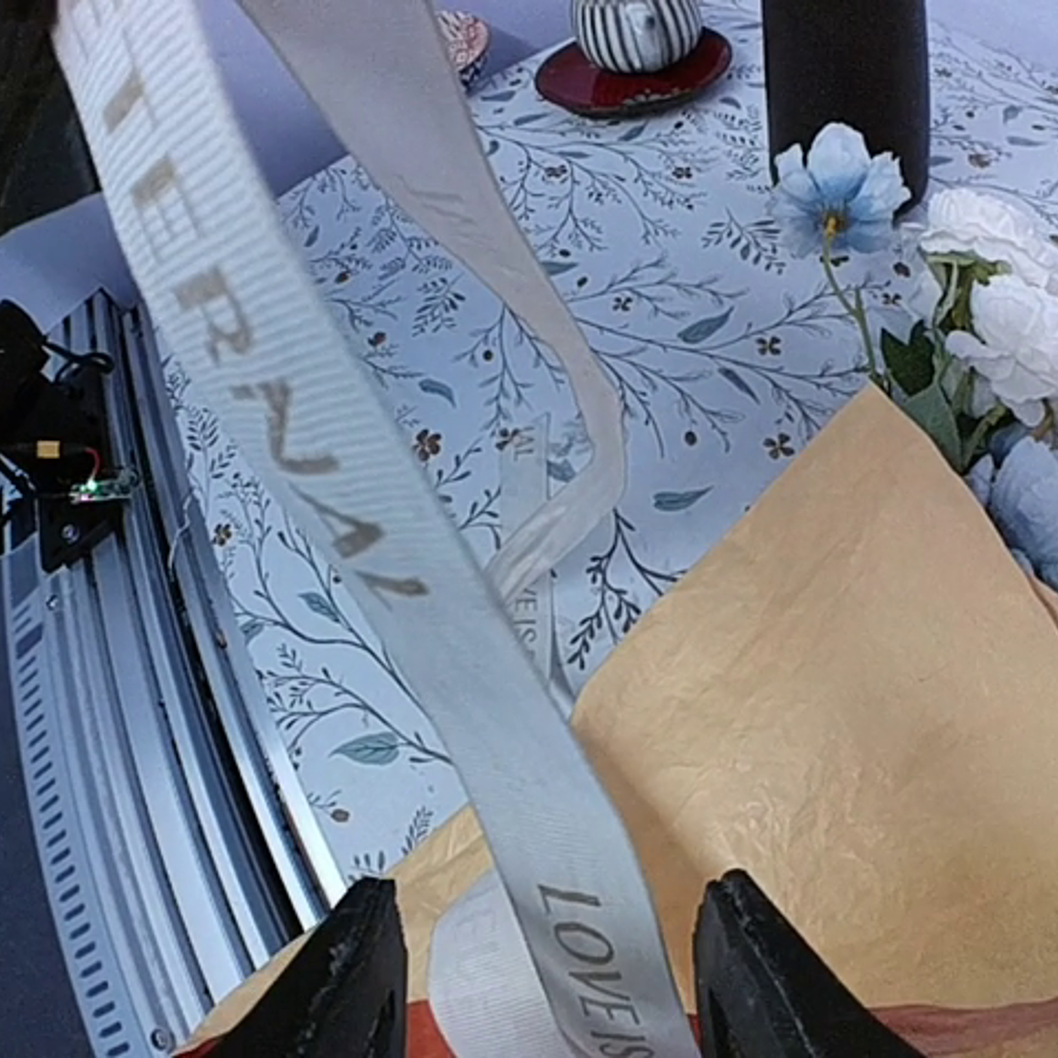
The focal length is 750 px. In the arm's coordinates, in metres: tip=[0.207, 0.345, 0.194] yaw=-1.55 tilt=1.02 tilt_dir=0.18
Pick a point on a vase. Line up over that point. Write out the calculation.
Vase: pixel (847, 60)
Going straight down, the gripper lands at: (680, 922)
Offset right in the picture ~ 0.144 m
Offset up in the picture ~ 0.341 m
Picture right, in the arm's axes = (cos(yaw), sin(yaw)) = (cos(-1.55), sin(-1.55)) = (0.021, -1.000)
Picture up, in the arm's axes = (-sin(yaw), cos(yaw)) = (1.000, 0.021)
Move = offset right * picture right + offset up * picture up = 0.144 * (0.021, -1.000) + 0.341 * (1.000, 0.021) = (0.344, -0.137) m
Target = tip + move = (0.207, 0.345) + (0.344, -0.137) = (0.551, 0.208) m
Length of the move = sqrt(0.344**2 + (-0.137)**2) = 0.370 m
Lined up to begin with (within 0.02 m)? 0.370 >= 0.02, so no
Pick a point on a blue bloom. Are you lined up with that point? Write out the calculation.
Blue bloom: pixel (840, 192)
Going straight down, the gripper lands at: (680, 922)
Offset right in the picture ~ 0.115 m
Offset up in the picture ~ 0.266 m
Picture right, in the arm's axes = (cos(yaw), sin(yaw)) = (cos(-1.55), sin(-1.55)) = (0.021, -1.000)
Picture up, in the arm's axes = (-sin(yaw), cos(yaw)) = (1.000, 0.021)
Move = offset right * picture right + offset up * picture up = 0.115 * (0.021, -1.000) + 0.266 * (1.000, 0.021) = (0.268, -0.109) m
Target = tip + move = (0.207, 0.345) + (0.268, -0.109) = (0.475, 0.236) m
Length of the move = sqrt(0.268**2 + (-0.109)**2) = 0.289 m
Lined up (within 0.02 m)? 0.289 >= 0.02, so no
